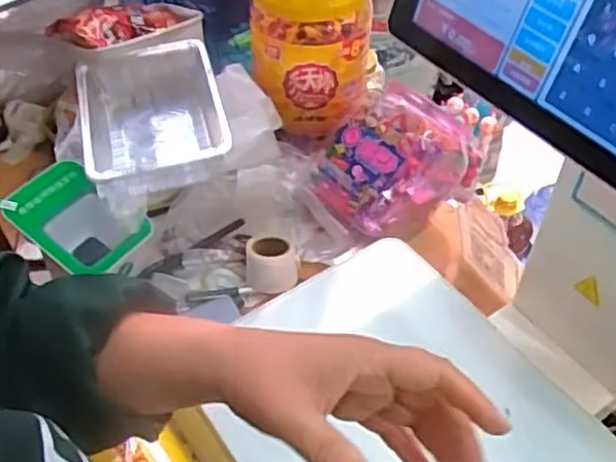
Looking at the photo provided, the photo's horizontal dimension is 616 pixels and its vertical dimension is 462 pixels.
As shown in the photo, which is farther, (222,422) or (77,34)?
(77,34)

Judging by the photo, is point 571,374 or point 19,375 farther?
point 571,374

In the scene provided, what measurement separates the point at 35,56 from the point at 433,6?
2.051 feet

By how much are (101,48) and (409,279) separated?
1.520 feet

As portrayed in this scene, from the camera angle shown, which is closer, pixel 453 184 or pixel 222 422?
pixel 222 422

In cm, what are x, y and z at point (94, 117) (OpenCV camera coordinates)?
(-25.5, -13.6, 83.3)

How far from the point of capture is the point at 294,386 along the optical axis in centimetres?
35.9

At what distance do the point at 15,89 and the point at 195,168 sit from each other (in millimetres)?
363

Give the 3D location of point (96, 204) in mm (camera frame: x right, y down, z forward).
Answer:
(-236, -29, 775)

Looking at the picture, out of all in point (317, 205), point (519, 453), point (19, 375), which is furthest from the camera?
point (317, 205)

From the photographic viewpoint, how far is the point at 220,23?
3.042 feet

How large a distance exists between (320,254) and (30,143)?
434mm

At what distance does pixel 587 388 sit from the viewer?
635 millimetres

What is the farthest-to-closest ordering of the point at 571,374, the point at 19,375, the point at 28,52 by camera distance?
the point at 28,52 > the point at 571,374 > the point at 19,375

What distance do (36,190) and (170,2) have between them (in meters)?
0.366

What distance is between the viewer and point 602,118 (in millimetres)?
414

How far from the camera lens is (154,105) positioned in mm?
865

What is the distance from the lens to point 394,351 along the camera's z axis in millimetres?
374

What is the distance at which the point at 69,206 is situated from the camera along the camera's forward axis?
2.482ft

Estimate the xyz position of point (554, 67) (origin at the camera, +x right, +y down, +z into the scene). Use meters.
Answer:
(0.150, -0.100, 0.430)

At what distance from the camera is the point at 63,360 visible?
1.288ft

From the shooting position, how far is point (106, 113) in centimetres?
83.6

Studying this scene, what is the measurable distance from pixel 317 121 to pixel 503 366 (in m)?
0.393
